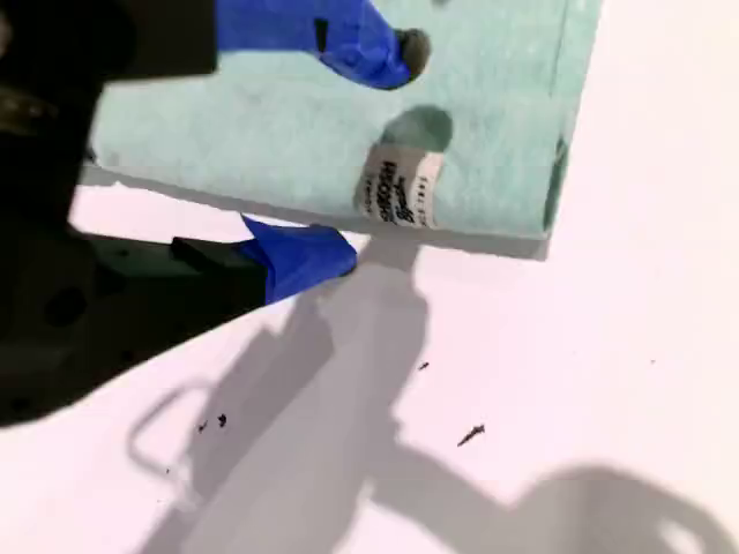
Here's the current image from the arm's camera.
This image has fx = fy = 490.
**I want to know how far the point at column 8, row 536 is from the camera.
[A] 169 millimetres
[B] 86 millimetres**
[A]

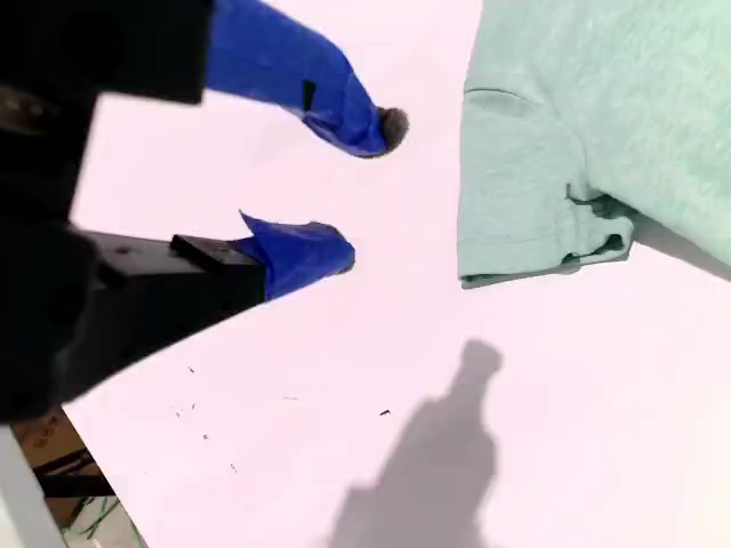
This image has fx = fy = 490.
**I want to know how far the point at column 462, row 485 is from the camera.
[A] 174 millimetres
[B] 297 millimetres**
[A]

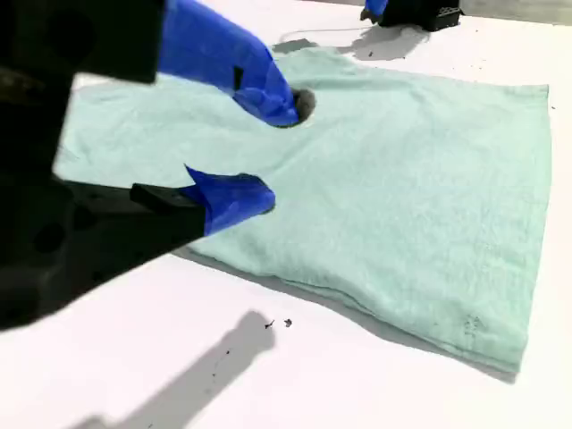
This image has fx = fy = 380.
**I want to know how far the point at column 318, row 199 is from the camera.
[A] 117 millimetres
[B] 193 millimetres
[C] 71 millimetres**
[B]

